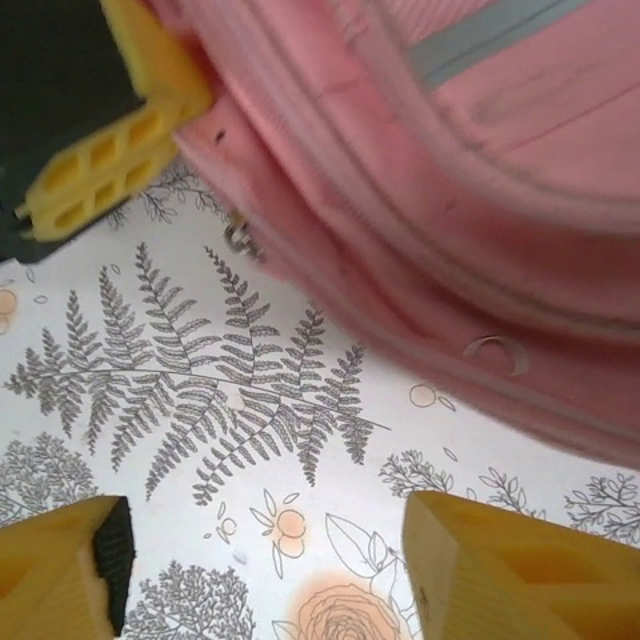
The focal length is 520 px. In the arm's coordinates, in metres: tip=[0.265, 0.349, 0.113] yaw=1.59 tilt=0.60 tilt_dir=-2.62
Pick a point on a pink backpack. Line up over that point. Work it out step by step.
Pink backpack: at (364, 170)
Spot straight below the gripper: (348, 439)
Gap right in the picture ≈ 0.014 m
Gap up in the picture ≈ 0.076 m
Picture right, in the arm's axes = (cos(yaw), sin(yaw)) = (cos(1.59), sin(1.59)) = (-0.019, 1.000)
Picture up, in the arm's axes = (-sin(yaw), cos(yaw)) = (-1.000, -0.019)
Move = gap right × picture right + gap up × picture up = 0.014 × (-0.019, 1.000) + 0.076 × (-1.000, -0.019) = (-0.076, 0.013) m
Goal = tip + move = (0.265, 0.349) + (-0.076, 0.013) = (0.189, 0.362) m
Distance to move = √((-0.076)² + 0.013²) = 0.077 m
Already lined up (within 0.02 m)? 0.077 ≥ 0.02, so no
